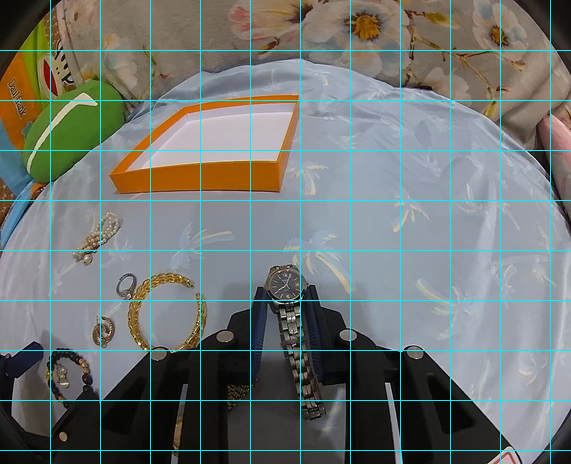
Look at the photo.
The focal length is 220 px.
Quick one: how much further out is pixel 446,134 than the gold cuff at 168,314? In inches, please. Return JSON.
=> {"answer_in": 4.3}
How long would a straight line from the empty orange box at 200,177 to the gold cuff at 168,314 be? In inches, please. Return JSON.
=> {"answer_in": 4.8}
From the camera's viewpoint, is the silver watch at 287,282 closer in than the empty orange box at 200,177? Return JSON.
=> {"answer": true}
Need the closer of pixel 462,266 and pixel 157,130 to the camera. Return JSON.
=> {"answer": "pixel 462,266"}
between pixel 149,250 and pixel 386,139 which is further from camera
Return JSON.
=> {"answer": "pixel 386,139"}
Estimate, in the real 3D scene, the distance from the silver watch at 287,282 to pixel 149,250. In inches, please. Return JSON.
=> {"answer_in": 4.7}
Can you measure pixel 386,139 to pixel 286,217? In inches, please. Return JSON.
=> {"answer_in": 7.2}
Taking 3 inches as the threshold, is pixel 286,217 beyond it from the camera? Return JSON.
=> {"answer": true}
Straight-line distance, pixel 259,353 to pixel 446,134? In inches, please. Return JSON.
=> {"answer_in": 13.7}
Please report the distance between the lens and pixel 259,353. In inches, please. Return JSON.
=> {"answer_in": 3.1}
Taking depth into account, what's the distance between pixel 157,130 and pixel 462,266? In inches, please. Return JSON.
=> {"answer_in": 15.9}
